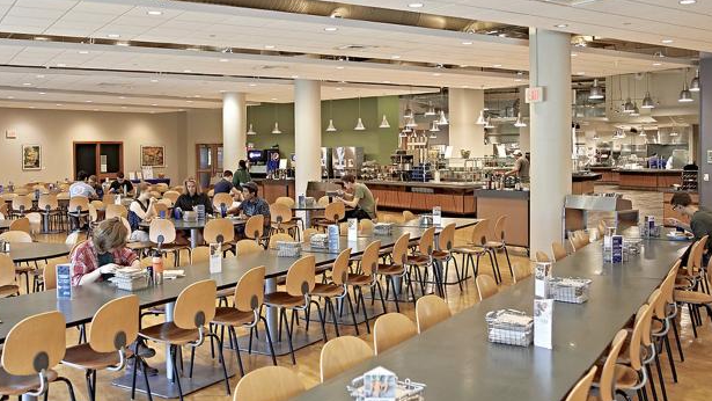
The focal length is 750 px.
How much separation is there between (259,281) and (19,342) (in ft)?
6.51

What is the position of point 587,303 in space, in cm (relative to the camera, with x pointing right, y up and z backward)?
(143, -63, -465)

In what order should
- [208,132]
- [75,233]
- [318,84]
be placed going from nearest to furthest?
[75,233]
[318,84]
[208,132]

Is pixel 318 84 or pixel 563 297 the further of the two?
pixel 318 84

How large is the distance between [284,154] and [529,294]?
21311mm

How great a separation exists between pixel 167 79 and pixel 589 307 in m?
12.4

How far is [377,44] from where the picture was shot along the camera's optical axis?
10.8m

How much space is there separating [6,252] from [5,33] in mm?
4591

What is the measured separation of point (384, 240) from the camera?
7.68 m

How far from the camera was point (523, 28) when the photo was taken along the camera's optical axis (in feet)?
37.1

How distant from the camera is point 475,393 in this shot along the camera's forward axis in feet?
9.63

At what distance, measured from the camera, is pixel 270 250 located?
22.5 feet

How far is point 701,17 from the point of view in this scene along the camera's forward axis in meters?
8.77

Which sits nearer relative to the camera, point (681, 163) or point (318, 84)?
point (318, 84)

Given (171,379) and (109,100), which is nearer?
(171,379)

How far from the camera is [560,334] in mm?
3847

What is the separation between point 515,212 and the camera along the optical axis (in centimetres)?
1179

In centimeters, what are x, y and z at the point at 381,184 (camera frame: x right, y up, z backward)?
(63, 39, -1868)

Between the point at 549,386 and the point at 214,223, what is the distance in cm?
631

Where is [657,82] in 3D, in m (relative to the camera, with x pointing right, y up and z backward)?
(7.84, 3.06, -19.73)

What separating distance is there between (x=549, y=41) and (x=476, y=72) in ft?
17.4

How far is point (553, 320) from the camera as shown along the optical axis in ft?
13.6

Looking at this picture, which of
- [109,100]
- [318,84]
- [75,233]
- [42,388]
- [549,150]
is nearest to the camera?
[42,388]
